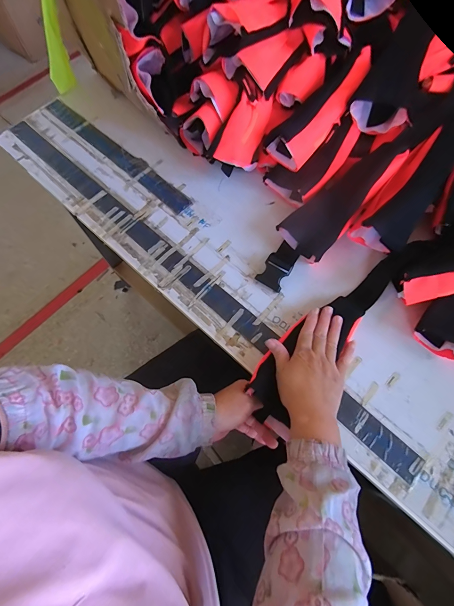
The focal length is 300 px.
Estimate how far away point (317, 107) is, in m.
0.48
